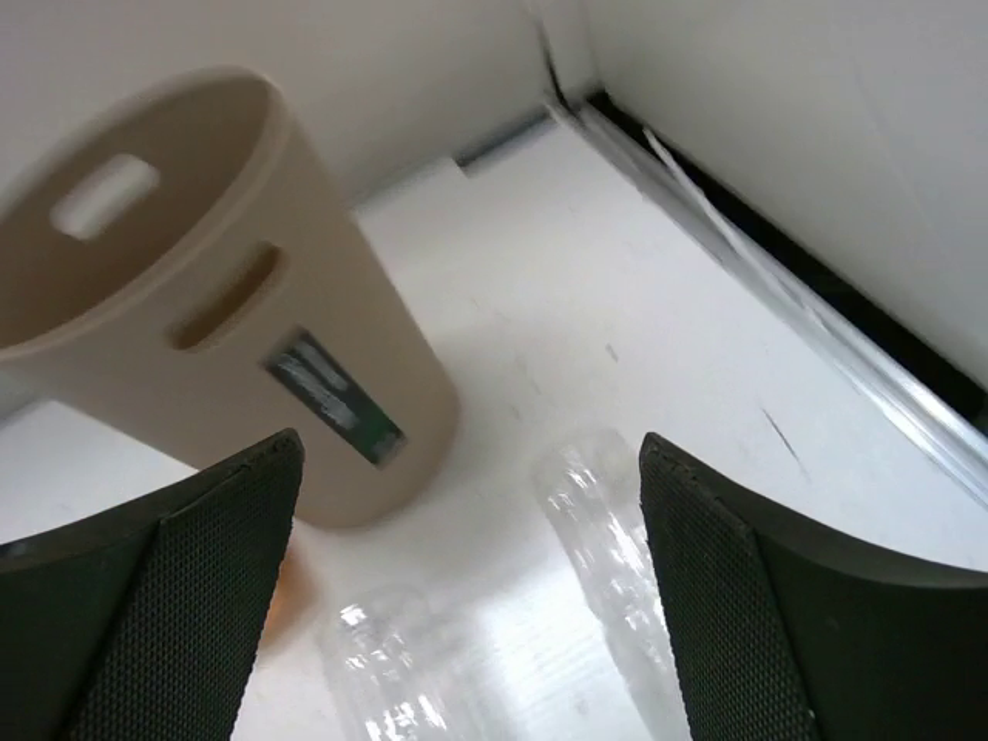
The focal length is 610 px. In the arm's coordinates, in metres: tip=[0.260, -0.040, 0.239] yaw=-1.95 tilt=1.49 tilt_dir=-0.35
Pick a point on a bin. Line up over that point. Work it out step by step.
Bin: pixel (196, 294)
Going straight down, the gripper lands at: (627, 636)
Error right in the image ≈ -0.117 m
Error up in the image ≈ 0.088 m
Image right, in the arm's axes = (cos(yaw), sin(yaw)) = (cos(-1.95), sin(-1.95)) = (-0.370, -0.929)
Image up, in the arm's axes = (-sin(yaw), cos(yaw)) = (0.929, -0.370)
Move = error right · image right + error up · image up = -0.117 · (-0.370, -0.929) + 0.088 · (0.929, -0.370) = (0.125, 0.076) m
Goal = tip + move = (0.260, -0.040) + (0.125, 0.076) = (0.385, 0.036) m
Length of the move = √(0.125² + 0.076²) = 0.146 m
Already lined up (within 0.02 m)? 0.146 ≥ 0.02, so no
